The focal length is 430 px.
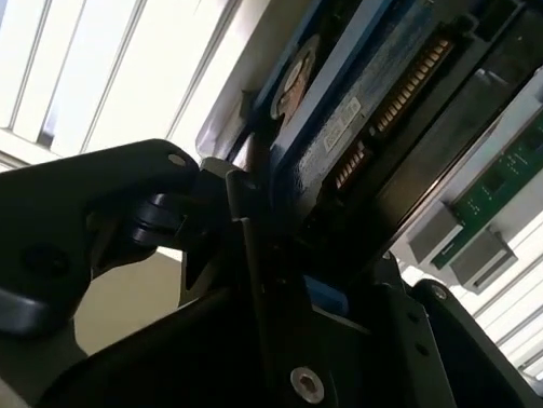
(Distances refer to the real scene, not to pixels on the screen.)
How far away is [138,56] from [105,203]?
0.509 ft

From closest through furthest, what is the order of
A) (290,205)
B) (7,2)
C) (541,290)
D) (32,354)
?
(32,354), (290,205), (7,2), (541,290)

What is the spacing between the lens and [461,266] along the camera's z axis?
270 mm

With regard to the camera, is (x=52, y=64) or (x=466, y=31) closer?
(x=466, y=31)

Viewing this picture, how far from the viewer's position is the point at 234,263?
0.092 meters

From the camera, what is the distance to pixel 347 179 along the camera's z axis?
0.106m

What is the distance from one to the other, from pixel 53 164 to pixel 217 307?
4.5 centimetres

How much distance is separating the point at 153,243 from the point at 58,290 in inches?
1.51

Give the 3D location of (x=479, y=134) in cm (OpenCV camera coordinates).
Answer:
(4.3, -1.5, 8.8)

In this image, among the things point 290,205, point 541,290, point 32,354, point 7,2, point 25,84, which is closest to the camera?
point 32,354

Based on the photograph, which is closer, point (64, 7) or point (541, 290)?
point (64, 7)

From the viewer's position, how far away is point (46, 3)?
0.206 meters

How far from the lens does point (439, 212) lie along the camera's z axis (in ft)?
0.835

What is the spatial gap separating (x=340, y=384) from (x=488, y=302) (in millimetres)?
279

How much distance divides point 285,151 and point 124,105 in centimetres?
13.7

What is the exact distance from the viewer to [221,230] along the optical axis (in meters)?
0.109

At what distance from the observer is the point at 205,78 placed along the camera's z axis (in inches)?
8.85

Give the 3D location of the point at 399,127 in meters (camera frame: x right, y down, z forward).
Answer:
(0.029, -0.017, 0.097)

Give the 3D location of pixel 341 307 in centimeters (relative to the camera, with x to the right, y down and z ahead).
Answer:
(1.8, 2.6, 11.0)

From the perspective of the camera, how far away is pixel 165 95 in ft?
0.757

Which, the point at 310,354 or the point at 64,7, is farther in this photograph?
the point at 64,7

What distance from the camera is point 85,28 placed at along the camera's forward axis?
21.3cm

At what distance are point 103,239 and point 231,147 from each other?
0.115 meters
